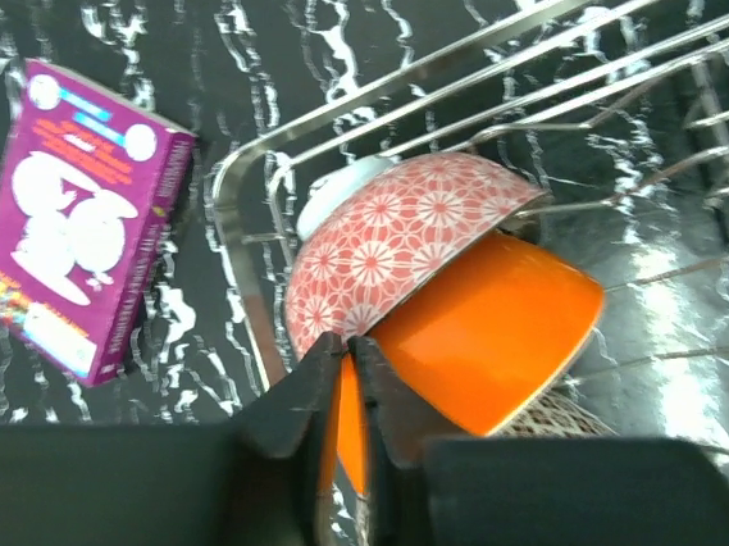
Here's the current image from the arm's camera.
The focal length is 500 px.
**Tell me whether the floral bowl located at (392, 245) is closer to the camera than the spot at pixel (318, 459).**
no

